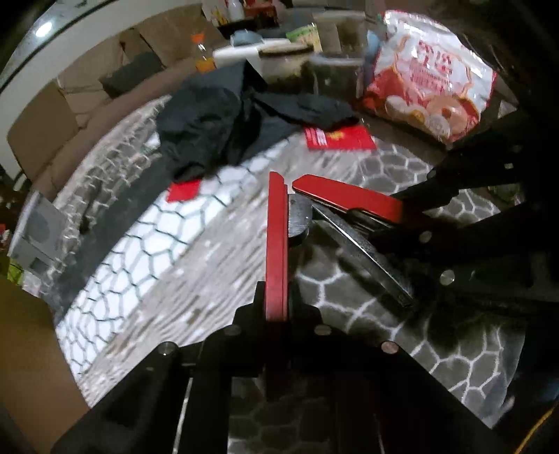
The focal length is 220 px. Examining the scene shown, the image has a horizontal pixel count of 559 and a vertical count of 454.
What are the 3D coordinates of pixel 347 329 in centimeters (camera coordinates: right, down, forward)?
(4.8, 6.7, 13.7)

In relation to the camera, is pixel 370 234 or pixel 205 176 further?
pixel 205 176

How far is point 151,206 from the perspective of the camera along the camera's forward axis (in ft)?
0.767

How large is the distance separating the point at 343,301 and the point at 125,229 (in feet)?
0.847

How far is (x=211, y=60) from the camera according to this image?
381 millimetres

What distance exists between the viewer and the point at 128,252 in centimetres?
20.4

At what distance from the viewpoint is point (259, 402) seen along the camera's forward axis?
0.117 m

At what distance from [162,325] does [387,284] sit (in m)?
0.177

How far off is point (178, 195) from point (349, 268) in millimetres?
202

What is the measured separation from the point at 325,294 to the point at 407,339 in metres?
0.074

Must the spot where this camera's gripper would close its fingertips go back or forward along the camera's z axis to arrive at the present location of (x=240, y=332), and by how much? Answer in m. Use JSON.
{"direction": "back", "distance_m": 0.051}

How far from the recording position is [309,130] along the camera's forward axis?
0.818ft

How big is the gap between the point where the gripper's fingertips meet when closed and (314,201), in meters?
0.059

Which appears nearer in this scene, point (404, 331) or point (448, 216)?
point (404, 331)

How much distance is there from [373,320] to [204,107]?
0.294 m

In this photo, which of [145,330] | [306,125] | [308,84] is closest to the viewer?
[145,330]

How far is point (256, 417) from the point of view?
11.1 cm

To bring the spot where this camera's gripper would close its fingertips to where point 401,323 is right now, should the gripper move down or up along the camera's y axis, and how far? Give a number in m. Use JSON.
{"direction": "down", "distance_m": 0.030}

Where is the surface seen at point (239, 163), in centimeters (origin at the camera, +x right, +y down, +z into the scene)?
(-4.6, -8.4, 24.3)

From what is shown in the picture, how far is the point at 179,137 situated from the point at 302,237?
9.66 inches

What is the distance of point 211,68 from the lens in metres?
0.398

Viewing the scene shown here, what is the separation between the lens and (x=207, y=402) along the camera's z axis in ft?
0.146

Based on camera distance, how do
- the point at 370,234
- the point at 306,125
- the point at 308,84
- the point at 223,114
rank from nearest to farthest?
1. the point at 370,234
2. the point at 223,114
3. the point at 306,125
4. the point at 308,84

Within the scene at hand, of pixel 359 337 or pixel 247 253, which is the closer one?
pixel 359 337

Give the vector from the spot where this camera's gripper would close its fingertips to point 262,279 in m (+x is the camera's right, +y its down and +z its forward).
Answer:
(-0.013, 0.001, 0.037)

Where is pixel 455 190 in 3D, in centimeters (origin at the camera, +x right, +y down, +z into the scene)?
(10.5, -2.6, 9.5)

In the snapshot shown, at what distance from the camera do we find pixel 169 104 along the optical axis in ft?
0.842
